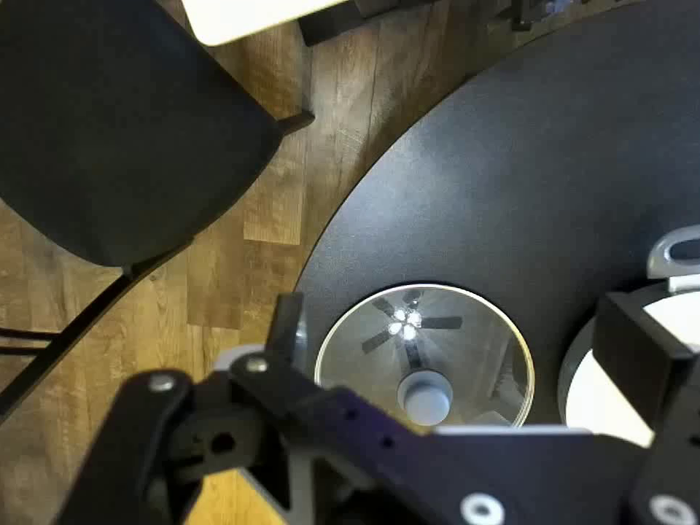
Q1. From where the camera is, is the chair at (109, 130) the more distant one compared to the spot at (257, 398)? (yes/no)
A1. Yes

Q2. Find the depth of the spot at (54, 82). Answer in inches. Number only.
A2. 33.0

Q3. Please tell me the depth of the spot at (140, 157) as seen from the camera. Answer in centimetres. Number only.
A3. 87.2

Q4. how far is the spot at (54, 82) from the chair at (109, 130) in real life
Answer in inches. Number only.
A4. 4.2

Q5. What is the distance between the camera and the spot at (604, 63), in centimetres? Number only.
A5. 54.3

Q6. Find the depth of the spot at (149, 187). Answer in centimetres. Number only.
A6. 89.1

